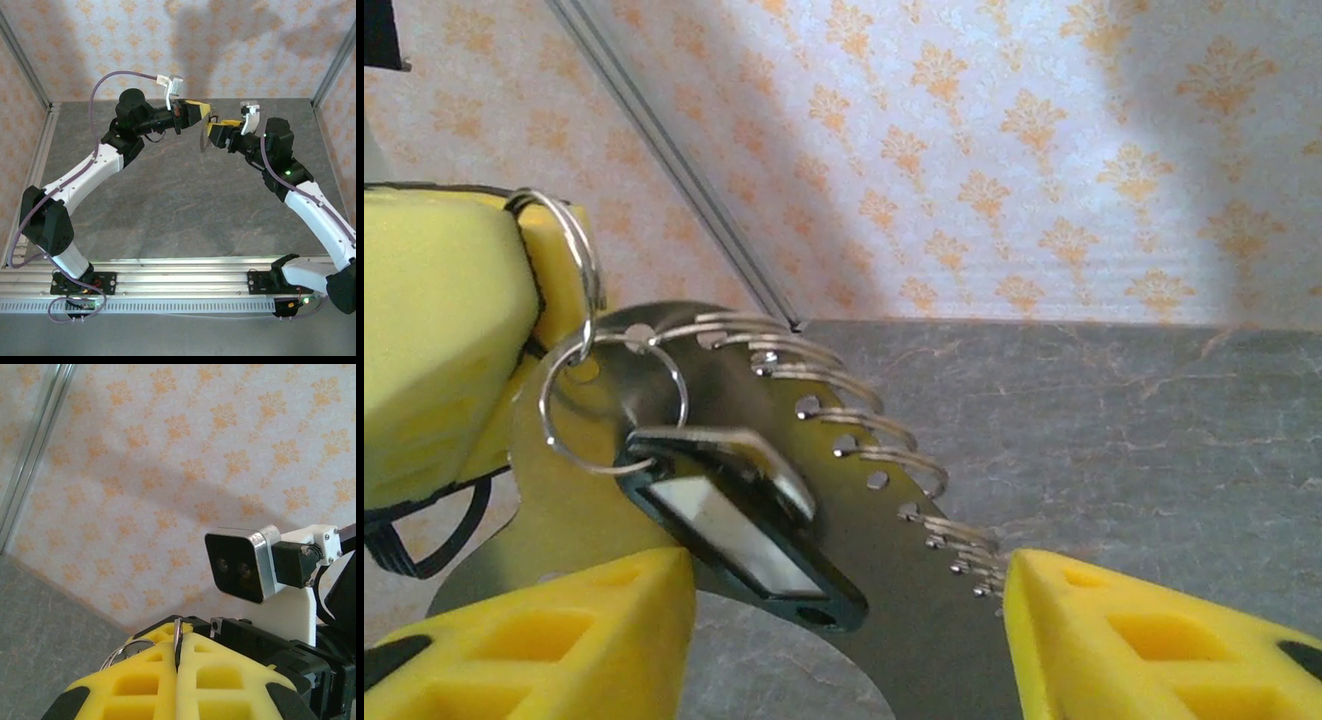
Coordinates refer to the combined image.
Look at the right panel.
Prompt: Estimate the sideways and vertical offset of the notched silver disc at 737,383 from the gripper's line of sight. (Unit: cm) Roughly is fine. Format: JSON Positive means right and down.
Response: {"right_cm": -2, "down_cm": -3}

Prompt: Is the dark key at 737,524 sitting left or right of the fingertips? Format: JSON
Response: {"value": "left"}

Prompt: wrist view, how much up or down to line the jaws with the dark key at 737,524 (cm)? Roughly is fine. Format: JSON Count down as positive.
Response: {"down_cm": -2}

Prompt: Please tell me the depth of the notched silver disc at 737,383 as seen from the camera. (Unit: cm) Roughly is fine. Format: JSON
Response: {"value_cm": 8}

